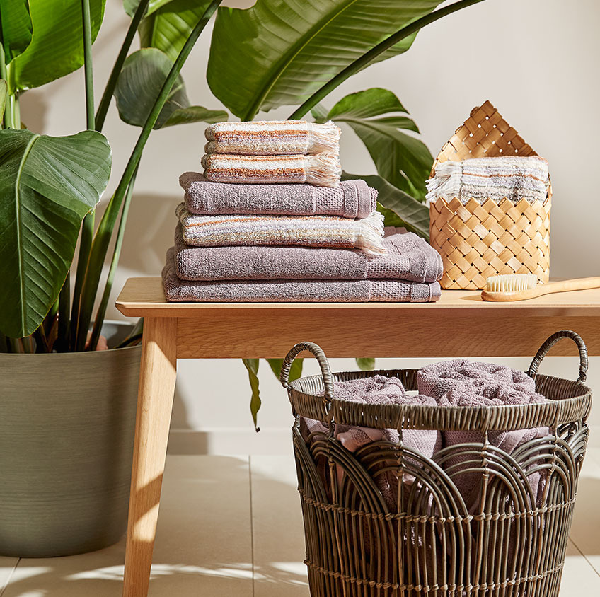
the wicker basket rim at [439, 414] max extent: 37 cm.
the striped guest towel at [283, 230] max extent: 28 cm.
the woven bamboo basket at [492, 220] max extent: 28 cm.
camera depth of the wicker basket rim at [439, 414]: 148 cm.
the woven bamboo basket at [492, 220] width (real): 19 cm.
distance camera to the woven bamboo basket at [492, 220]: 185 cm.
